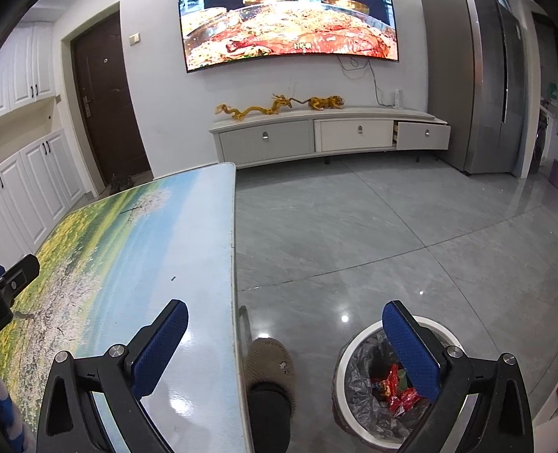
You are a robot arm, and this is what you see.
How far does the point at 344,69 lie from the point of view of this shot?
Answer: As far as I can tell, the point at 344,69 is 1357 millimetres from the camera.
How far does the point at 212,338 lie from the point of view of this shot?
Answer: As far as I can tell, the point at 212,338 is 174 millimetres from the camera.
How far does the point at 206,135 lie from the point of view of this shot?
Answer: As far as I can tell, the point at 206,135 is 1523 millimetres from the camera.
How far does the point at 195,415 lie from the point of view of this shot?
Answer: As far as I can tell, the point at 195,415 is 118 millimetres from the camera.
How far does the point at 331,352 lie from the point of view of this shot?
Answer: As far as I can tell, the point at 331,352 is 557 millimetres from the camera.
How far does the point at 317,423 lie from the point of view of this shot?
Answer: As far as I can tell, the point at 317,423 is 398 millimetres from the camera.
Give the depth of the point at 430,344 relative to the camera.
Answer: Measured from the camera, the point at 430,344 is 64 millimetres away.
